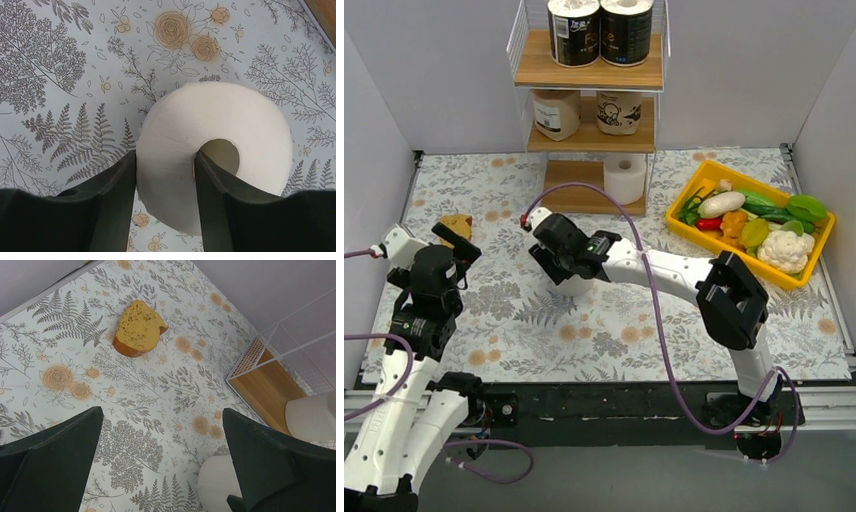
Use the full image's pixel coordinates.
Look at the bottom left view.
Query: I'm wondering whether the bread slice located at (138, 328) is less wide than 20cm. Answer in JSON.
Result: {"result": true}
